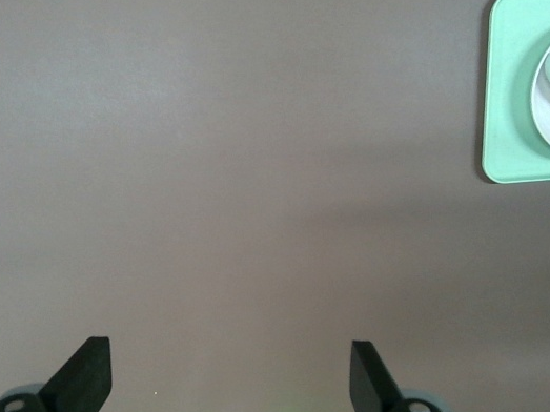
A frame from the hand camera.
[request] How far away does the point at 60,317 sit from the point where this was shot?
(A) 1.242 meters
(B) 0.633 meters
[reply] B
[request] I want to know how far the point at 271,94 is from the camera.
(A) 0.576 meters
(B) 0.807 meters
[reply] A
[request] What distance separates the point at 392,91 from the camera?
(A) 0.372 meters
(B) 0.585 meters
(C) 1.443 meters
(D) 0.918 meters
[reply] B
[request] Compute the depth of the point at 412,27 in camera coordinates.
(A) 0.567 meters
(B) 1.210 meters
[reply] A
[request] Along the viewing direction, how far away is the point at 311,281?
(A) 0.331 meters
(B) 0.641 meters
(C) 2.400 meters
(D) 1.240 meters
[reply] B
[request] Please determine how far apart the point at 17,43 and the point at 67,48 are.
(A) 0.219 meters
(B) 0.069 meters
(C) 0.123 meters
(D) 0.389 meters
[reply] B
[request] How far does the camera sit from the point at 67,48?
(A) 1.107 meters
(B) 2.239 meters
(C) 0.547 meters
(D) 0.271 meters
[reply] C
